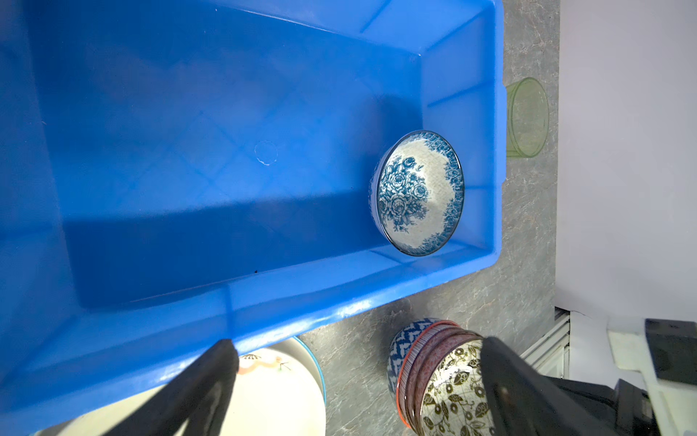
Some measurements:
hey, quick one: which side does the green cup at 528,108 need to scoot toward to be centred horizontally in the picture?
Left.
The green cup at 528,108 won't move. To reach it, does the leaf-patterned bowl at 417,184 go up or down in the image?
Up.
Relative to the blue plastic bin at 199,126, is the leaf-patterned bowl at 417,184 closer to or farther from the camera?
Farther.
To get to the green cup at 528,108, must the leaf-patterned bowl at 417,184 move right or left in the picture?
Right.
